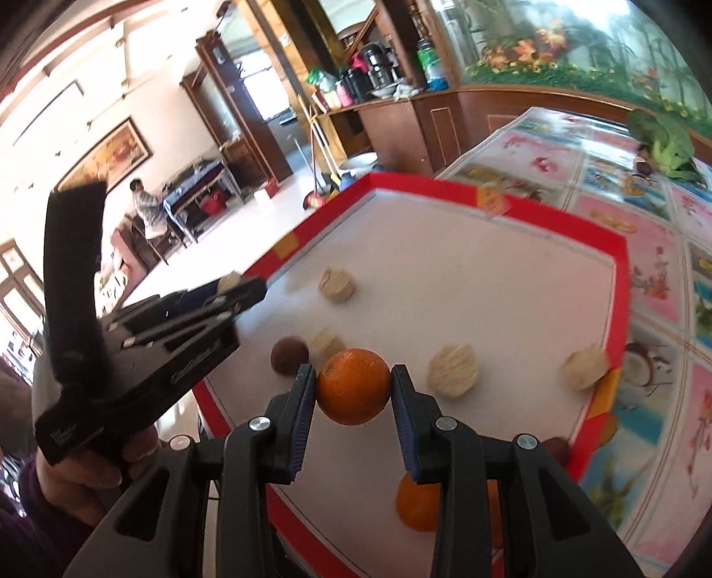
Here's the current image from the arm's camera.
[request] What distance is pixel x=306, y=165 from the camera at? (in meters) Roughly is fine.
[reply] 3.2 m
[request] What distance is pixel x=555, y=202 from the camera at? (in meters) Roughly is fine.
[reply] 0.2 m
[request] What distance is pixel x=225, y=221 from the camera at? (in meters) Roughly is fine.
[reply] 2.9 m
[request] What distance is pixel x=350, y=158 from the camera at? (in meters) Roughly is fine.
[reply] 1.8 m
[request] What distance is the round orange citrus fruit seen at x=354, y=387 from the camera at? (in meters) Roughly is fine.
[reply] 0.1 m
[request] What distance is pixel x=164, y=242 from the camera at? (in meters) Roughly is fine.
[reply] 2.9 m
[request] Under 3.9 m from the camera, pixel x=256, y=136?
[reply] yes
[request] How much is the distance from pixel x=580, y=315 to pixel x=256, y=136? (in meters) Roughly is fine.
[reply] 3.5 m
